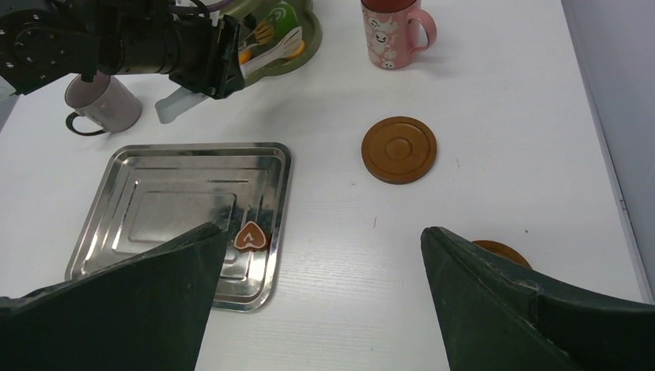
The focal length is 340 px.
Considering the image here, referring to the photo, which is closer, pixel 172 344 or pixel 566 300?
pixel 566 300

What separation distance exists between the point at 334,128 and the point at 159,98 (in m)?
0.367

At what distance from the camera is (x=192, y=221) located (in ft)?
1.747

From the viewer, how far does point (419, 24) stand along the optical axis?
505 millimetres

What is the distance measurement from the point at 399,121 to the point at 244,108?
0.895 ft

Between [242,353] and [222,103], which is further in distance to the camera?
[222,103]

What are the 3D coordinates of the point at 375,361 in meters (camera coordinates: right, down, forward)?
(0.057, 0.209, 0.404)

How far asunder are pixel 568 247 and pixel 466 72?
29.7 cm

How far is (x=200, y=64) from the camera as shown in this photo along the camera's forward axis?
15.82 inches

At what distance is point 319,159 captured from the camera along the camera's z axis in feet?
1.745

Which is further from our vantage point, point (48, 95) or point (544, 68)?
point (48, 95)

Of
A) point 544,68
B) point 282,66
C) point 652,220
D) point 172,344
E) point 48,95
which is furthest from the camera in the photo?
point 48,95

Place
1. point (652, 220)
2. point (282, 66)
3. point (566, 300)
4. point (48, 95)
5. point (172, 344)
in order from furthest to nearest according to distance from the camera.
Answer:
point (48, 95) > point (282, 66) > point (652, 220) > point (172, 344) > point (566, 300)

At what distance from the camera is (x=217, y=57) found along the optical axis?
1.357ft

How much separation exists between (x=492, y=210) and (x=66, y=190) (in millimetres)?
715

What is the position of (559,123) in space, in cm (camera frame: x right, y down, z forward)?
(32.7, -8.7, 47.5)

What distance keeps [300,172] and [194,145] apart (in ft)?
0.661

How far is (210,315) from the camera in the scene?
1.535 feet

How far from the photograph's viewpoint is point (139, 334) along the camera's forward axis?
0.083m

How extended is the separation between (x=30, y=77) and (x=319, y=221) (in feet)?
1.132

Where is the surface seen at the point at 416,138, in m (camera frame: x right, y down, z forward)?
(0.131, -0.069, 0.501)

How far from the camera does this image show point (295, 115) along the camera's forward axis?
0.577 m

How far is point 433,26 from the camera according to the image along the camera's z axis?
461 mm
